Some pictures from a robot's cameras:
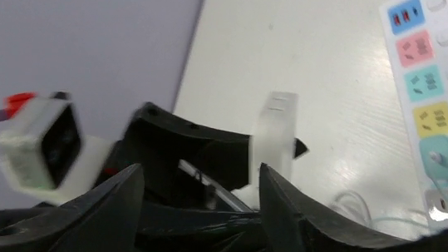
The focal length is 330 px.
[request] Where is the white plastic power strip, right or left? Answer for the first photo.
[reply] Right
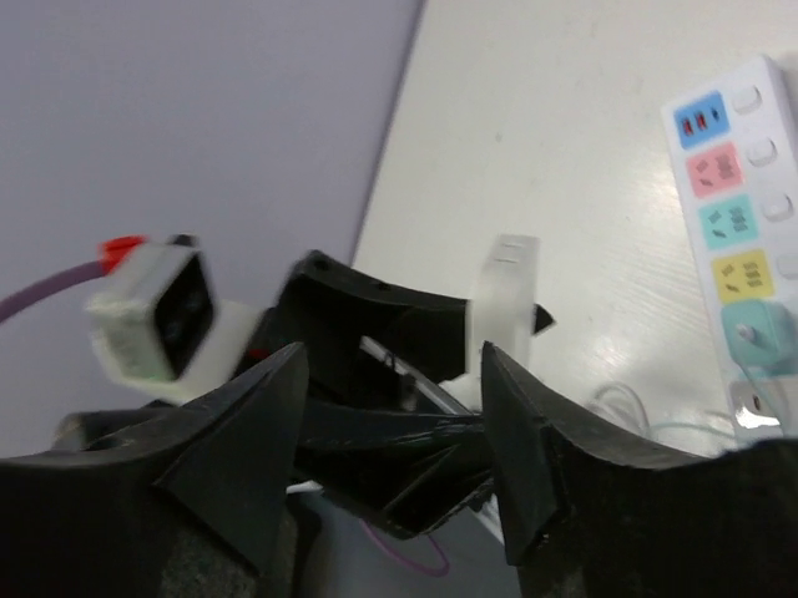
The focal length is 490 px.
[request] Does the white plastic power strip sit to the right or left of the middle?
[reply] Right
